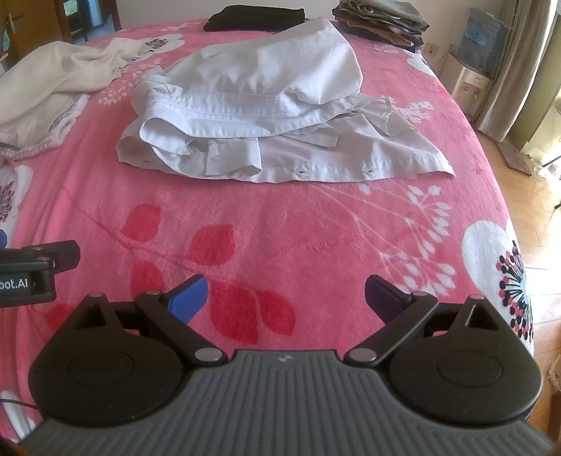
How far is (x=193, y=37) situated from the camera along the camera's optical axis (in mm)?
564

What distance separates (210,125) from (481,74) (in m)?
1.649

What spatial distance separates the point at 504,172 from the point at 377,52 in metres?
1.271

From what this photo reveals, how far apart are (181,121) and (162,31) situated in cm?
70.4

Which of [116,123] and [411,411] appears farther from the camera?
[116,123]

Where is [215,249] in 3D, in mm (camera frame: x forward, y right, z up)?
(226, -62, -25)

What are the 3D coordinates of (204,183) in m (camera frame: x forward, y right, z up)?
(0.266, -0.086, 0.040)

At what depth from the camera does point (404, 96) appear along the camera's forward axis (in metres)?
0.402

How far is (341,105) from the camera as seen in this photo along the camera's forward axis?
301 mm

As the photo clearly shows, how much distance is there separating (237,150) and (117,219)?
5.98 inches

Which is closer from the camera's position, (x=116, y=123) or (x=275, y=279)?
(x=275, y=279)

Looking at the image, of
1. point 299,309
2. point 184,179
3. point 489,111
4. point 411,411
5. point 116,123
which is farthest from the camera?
point 489,111

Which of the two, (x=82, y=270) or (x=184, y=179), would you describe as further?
(x=184, y=179)

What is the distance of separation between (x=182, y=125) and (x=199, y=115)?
28mm

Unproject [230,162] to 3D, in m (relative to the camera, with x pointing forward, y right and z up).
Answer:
(0.269, -0.058, 0.063)

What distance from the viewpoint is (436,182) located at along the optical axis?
0.942 feet

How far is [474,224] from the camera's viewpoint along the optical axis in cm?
25.7

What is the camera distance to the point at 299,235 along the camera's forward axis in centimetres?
23.7

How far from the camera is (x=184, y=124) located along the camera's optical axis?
27.5 cm

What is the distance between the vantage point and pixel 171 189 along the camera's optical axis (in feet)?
0.858

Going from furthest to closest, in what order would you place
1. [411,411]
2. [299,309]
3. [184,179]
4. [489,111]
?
1. [489,111]
2. [184,179]
3. [299,309]
4. [411,411]

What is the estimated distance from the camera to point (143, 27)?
0.721m

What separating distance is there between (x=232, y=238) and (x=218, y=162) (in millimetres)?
90
